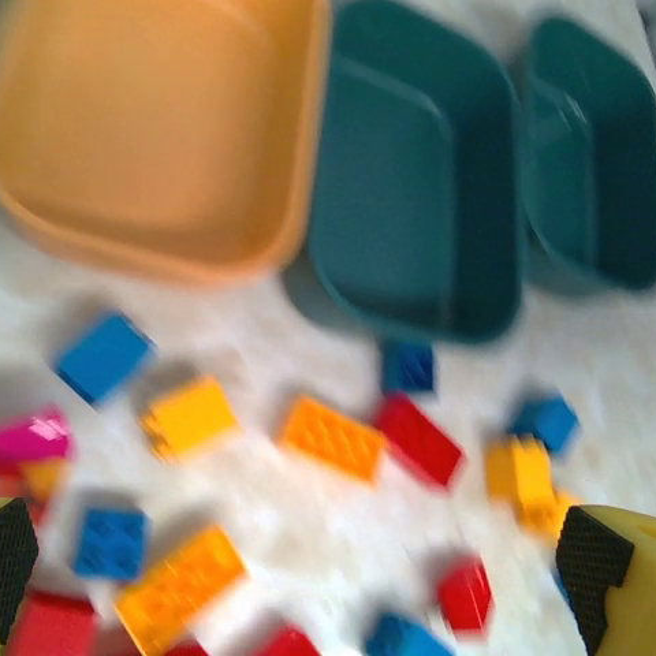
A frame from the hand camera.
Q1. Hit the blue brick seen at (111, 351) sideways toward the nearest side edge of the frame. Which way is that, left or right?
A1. left

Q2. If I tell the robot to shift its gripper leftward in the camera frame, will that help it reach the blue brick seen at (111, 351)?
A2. yes

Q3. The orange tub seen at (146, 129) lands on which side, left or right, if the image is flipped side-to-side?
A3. right

